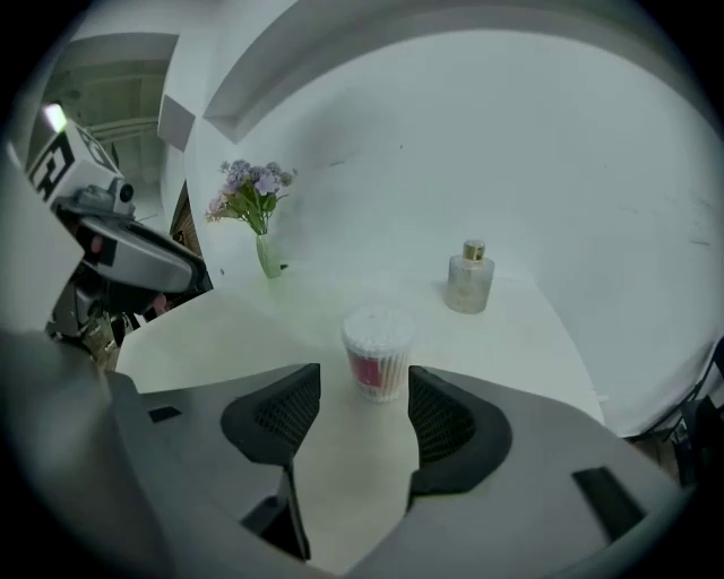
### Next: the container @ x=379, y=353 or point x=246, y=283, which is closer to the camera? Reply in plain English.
Between the container @ x=379, y=353 and point x=246, y=283, the one more in the foreground is the container @ x=379, y=353.

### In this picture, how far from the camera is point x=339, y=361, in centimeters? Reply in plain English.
The depth of point x=339, y=361 is 18.8 centimeters.

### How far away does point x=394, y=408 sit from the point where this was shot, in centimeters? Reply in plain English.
The distance from the camera to point x=394, y=408 is 13.1 centimeters.

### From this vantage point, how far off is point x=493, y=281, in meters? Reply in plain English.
In camera coordinates, point x=493, y=281 has a depth of 0.306 meters.

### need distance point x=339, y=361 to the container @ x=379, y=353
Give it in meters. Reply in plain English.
Point x=339, y=361 and the container @ x=379, y=353 are 0.100 meters apart.

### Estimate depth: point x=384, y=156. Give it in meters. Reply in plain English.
In camera coordinates, point x=384, y=156 has a depth of 0.329 meters.

